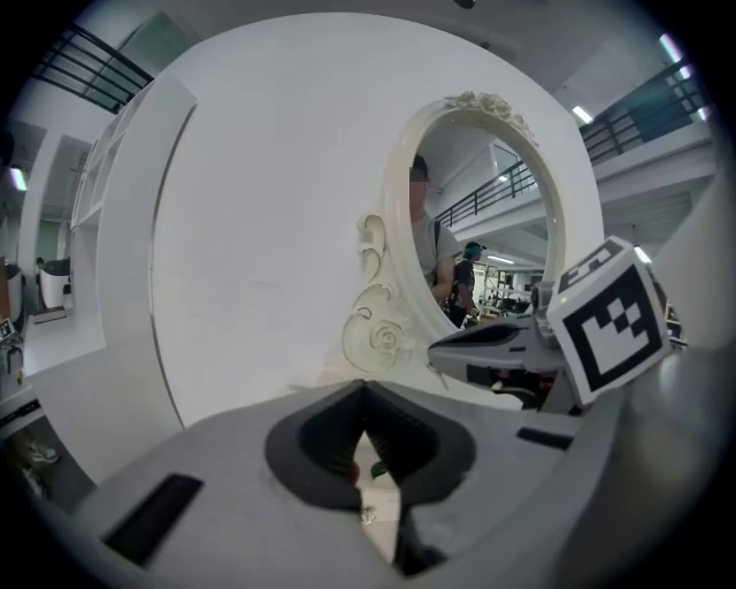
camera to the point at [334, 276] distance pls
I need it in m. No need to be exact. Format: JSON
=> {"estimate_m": 0.40}
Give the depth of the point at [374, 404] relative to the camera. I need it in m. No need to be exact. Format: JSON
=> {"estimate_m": 0.09}
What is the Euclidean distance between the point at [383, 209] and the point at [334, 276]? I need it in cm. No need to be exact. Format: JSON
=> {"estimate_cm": 18}
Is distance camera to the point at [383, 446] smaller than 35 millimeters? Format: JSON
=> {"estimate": false}
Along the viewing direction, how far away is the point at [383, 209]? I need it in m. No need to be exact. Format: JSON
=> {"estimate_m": 0.30}
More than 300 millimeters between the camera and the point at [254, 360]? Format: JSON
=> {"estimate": true}
